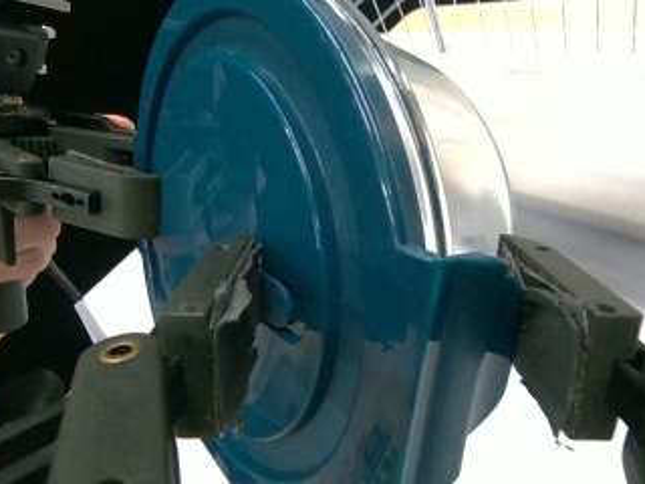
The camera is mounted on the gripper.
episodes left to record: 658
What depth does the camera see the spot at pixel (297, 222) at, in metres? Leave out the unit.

0.089

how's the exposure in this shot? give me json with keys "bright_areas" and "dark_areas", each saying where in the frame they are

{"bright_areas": "right side, washed out", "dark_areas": "upper left, nearly black"}

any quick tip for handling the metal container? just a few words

keep it steady with a firm grip

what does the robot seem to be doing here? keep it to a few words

gripping a lidded metal container

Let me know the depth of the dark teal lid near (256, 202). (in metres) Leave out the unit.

0.101

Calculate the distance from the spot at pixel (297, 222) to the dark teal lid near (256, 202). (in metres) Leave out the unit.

0.016

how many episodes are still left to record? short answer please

658 episodes

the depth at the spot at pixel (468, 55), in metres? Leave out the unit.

0.423

